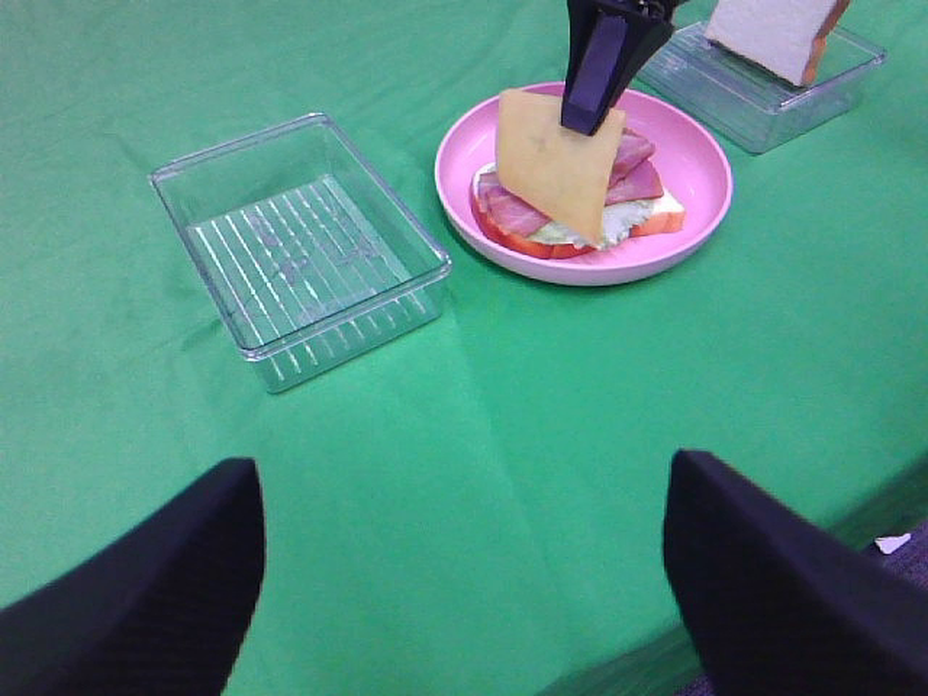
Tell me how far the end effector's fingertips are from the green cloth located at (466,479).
11.0 inches.
